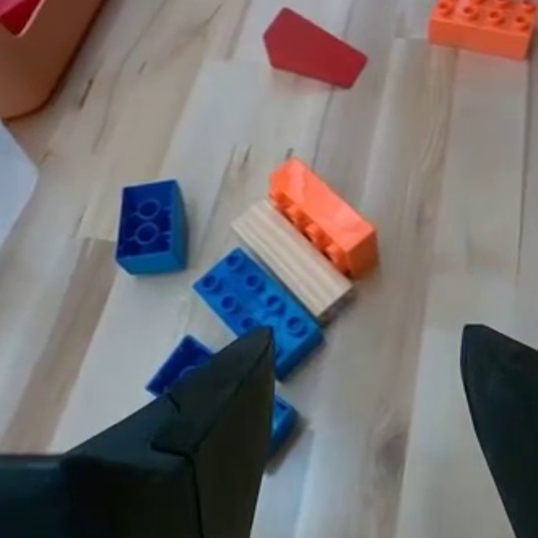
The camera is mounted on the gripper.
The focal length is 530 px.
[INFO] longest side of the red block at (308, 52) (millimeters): 64
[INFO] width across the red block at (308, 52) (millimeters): 34
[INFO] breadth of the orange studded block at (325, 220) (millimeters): 26
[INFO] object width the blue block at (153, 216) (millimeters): 37
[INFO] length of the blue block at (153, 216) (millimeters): 53
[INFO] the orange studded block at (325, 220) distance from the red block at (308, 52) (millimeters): 139
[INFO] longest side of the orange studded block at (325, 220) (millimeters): 72
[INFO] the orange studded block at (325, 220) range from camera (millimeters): 266
